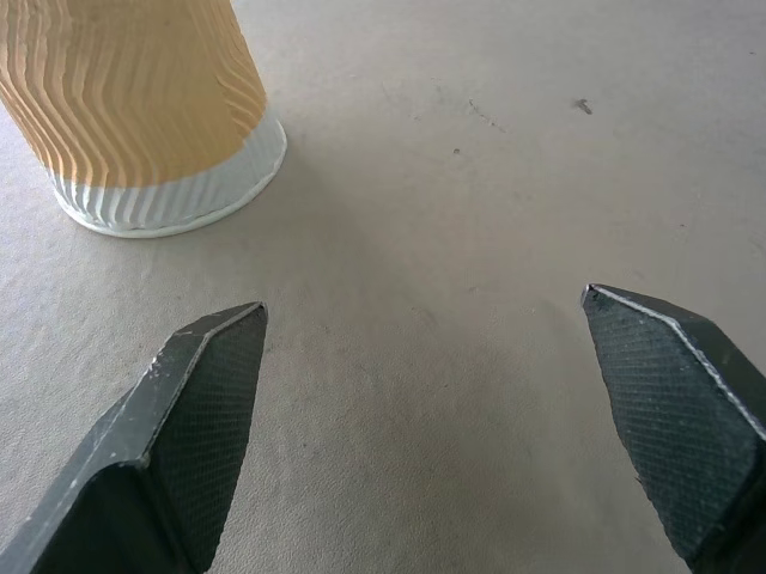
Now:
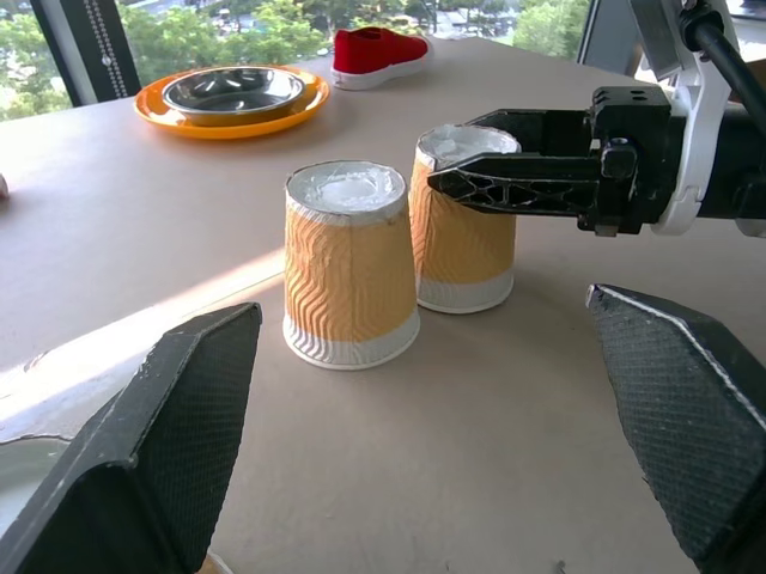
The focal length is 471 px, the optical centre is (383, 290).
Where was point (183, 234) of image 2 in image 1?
out of view
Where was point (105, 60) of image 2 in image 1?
out of view
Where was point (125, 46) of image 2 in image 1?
out of view
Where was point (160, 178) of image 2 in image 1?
out of view
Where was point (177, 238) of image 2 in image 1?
out of view
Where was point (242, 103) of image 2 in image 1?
out of view
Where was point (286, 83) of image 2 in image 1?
out of view
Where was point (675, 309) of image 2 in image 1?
on the gripper
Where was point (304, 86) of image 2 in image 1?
out of view
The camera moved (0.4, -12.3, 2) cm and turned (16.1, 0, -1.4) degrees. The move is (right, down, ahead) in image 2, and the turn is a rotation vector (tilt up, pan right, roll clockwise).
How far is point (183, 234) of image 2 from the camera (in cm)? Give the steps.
Same point in image 1: out of view, so can't triangulate
Estimated depth: about 33.3 cm
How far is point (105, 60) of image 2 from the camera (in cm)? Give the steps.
Same point in image 1: out of view, so can't triangulate
Estimated depth: about 69.2 cm
